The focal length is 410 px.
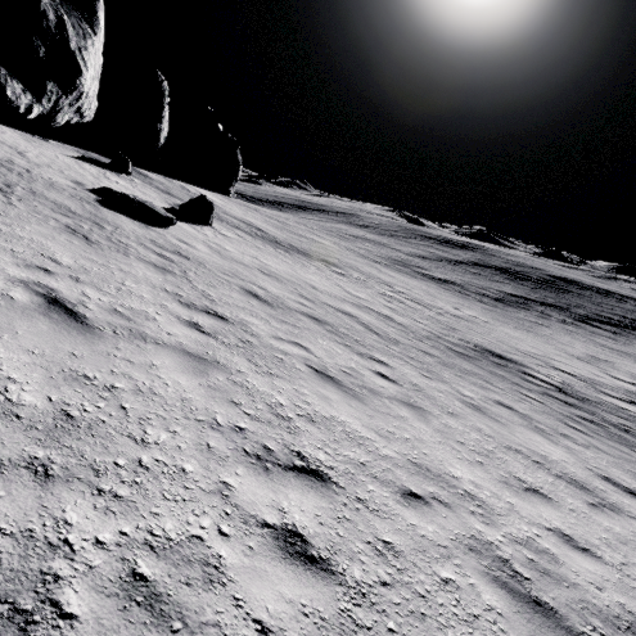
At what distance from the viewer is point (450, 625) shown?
10.3 ft

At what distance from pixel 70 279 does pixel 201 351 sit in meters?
2.31

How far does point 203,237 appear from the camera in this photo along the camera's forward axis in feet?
51.2

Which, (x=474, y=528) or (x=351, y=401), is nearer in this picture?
(x=474, y=528)

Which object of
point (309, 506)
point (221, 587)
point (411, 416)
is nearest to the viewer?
point (221, 587)

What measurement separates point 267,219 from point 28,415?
3552 centimetres

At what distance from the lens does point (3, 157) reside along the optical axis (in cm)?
1197

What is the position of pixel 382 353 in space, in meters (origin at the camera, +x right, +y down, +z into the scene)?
(1.58, 0.93, 10.58)

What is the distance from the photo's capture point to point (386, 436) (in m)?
5.93

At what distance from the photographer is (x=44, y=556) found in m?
2.12

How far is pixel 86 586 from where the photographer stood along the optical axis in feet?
6.86

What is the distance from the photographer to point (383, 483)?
15.2ft

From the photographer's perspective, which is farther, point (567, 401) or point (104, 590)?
point (567, 401)

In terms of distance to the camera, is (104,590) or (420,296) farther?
(420,296)

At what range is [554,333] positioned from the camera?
3020cm

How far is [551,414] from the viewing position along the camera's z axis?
39.9ft

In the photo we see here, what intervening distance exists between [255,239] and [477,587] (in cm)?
2101

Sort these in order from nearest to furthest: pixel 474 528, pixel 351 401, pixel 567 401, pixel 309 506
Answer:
1. pixel 309 506
2. pixel 474 528
3. pixel 351 401
4. pixel 567 401

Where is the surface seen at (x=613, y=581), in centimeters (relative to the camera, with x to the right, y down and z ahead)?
(336, 303, 494)

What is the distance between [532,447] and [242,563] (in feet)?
24.9

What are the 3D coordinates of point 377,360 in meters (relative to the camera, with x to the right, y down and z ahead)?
(1.34, 1.01, 9.74)

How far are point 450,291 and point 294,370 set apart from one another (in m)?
29.9

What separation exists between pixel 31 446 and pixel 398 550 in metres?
3.14
